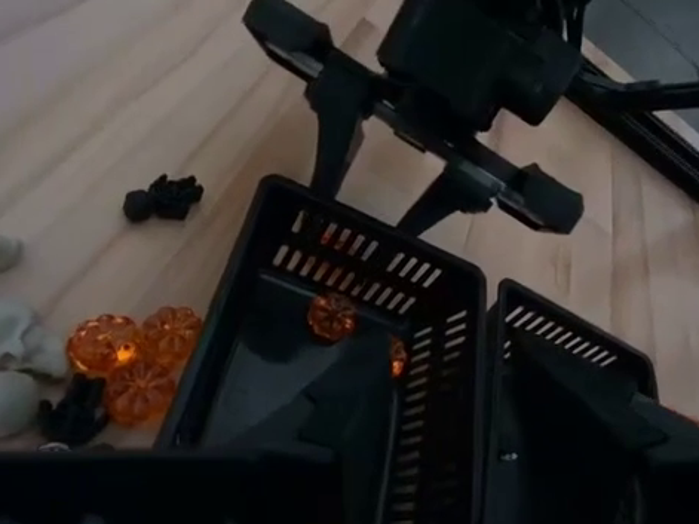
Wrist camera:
For the small translucent orange trinket at [331, 313], the width is 2.4 centimetres.
The camera sees the black basket at [315, 250] at a depth of 22.9 centimetres.
Looking through the camera, the small translucent orange trinket at [331, 313] is about 24.0 centimetres away.
